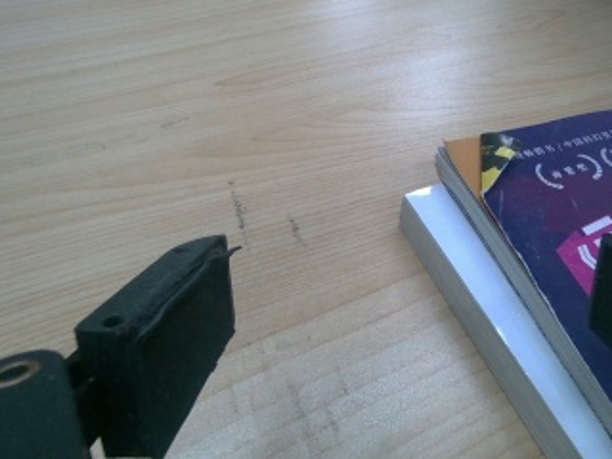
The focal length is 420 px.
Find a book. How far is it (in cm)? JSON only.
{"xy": [563, 425], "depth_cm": 11.6}
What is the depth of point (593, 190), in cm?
16.1
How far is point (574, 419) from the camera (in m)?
0.12
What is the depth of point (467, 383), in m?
0.14
